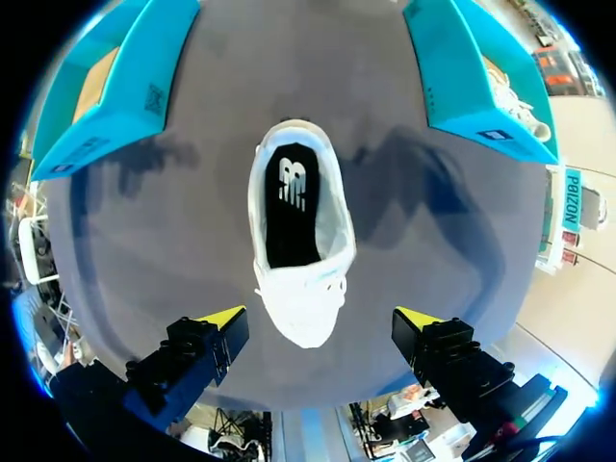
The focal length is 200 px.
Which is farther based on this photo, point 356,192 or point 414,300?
point 414,300

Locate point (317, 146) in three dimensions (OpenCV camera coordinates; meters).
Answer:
(-0.003, -0.070, 0.148)

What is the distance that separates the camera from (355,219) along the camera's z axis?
0.918ft

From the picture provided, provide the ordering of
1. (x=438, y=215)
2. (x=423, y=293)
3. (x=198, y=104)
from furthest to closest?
(x=423, y=293), (x=438, y=215), (x=198, y=104)

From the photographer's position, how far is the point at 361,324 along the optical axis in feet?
1.079

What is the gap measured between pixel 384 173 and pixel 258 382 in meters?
0.462

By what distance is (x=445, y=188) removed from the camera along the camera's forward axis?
292 mm

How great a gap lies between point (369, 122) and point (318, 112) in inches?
2.87

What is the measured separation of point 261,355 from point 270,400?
18.1cm

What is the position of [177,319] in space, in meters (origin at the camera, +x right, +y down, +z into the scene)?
(-0.257, 0.147, 0.273)

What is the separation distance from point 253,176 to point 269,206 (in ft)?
0.178

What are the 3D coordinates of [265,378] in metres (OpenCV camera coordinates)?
(-0.116, 0.294, 0.332)

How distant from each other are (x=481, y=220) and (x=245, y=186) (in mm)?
441

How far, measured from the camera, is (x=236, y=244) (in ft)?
0.857

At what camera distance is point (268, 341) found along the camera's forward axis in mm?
308

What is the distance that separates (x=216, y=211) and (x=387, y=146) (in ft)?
0.838

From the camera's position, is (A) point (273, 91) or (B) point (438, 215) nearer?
(A) point (273, 91)

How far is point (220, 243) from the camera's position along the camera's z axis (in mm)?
257

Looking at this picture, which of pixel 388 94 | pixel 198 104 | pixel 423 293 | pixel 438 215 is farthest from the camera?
pixel 423 293

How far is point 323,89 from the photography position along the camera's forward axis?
0.226 metres

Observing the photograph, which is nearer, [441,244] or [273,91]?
[273,91]

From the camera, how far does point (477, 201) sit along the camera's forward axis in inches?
12.29

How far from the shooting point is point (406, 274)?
12.54 inches
